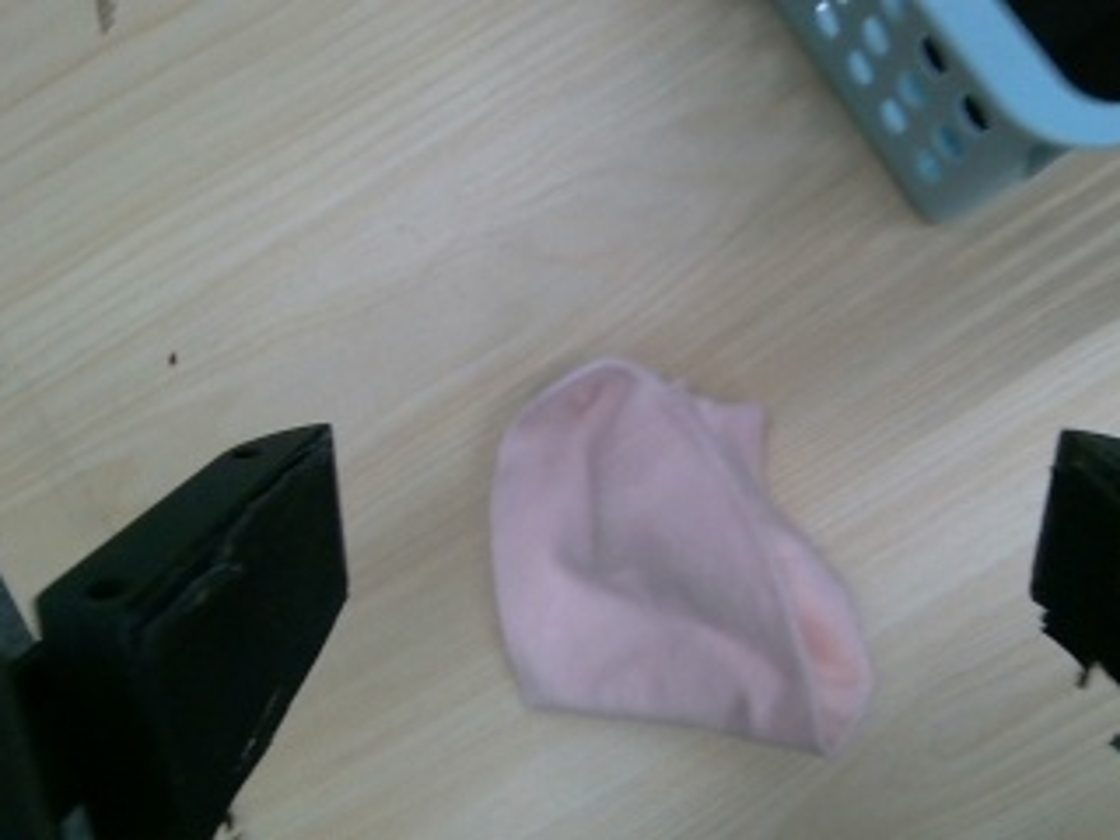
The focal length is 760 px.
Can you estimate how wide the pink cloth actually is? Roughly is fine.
10 centimeters

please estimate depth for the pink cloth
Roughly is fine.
19 centimeters

